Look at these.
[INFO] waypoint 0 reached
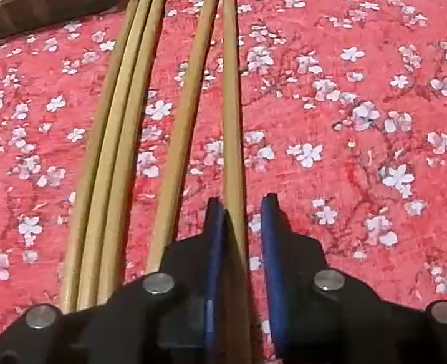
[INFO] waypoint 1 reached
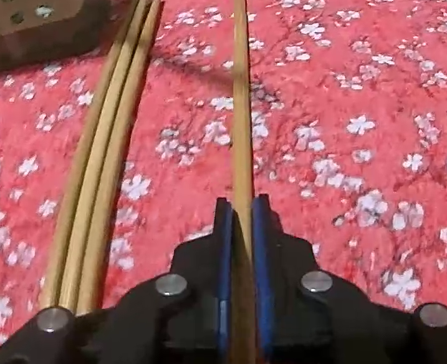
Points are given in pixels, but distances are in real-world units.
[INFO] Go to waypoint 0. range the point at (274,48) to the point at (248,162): 64 millimetres
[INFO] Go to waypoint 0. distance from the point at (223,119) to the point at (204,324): 99 millimetres
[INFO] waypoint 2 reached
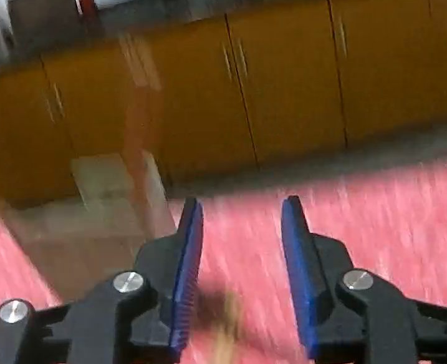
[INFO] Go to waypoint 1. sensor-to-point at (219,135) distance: 155 millimetres
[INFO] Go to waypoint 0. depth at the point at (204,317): 75 millimetres
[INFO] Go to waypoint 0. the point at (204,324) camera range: 73 millimetres
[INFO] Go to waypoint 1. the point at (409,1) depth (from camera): 186 millimetres
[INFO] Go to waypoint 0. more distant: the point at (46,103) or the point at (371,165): the point at (46,103)
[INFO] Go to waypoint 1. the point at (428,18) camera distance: 177 millimetres
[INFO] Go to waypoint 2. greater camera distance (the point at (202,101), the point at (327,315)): the point at (202,101)
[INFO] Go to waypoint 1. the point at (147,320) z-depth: 72 millimetres
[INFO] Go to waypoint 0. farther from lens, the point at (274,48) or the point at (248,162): the point at (274,48)
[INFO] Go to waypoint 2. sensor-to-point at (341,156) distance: 1607 millimetres
